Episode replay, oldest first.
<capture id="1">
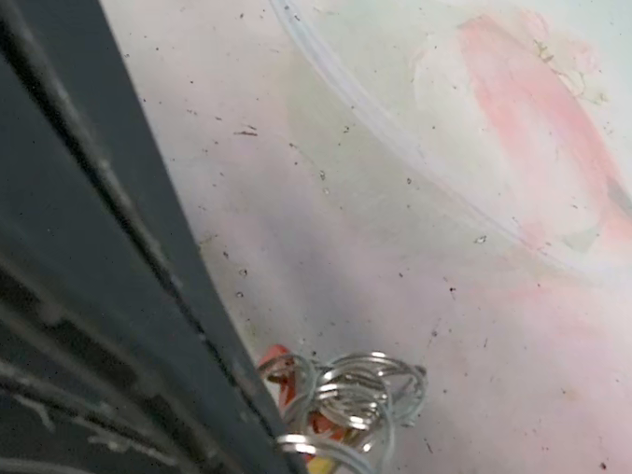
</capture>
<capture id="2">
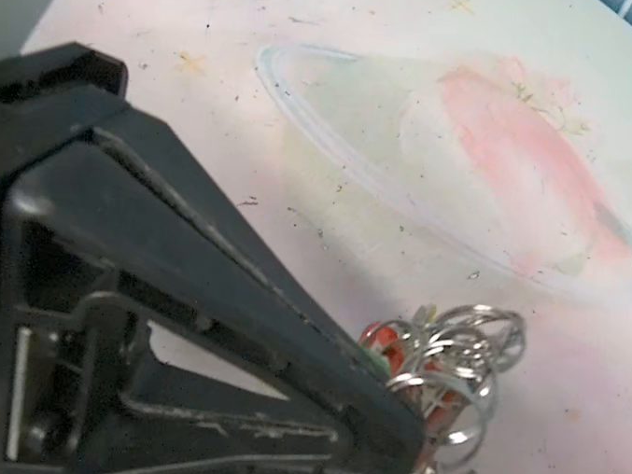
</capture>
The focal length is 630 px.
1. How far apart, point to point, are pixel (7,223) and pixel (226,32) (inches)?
Roughly 14.4 inches.
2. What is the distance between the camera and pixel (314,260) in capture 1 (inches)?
I'd estimate 11.7 inches.
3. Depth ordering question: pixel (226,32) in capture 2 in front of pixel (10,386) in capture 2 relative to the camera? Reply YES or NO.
NO
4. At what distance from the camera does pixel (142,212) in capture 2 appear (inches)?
3.9 inches or so.
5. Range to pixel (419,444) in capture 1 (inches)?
I'd estimate 10.5 inches.
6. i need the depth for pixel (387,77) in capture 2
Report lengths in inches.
Roughly 17.2 inches.
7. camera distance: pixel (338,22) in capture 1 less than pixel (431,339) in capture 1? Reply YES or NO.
NO
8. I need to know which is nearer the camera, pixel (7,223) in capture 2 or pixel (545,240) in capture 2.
Pixel (7,223) in capture 2 is in front.
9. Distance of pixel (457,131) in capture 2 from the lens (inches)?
I'd say 16.5 inches.
